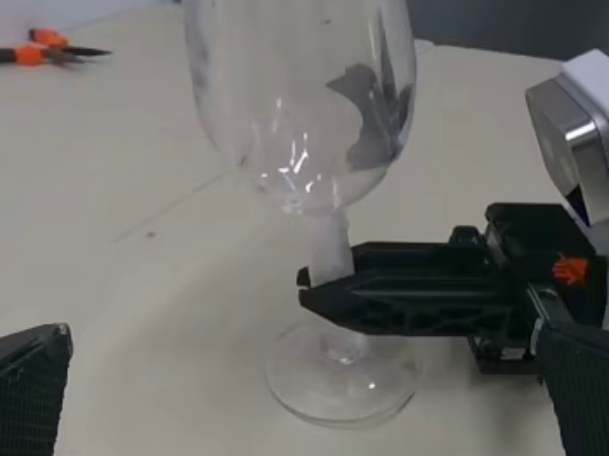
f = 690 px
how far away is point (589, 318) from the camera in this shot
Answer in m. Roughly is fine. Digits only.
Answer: 0.24
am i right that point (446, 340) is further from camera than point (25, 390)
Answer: Yep.
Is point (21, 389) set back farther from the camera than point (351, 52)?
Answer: Nope.
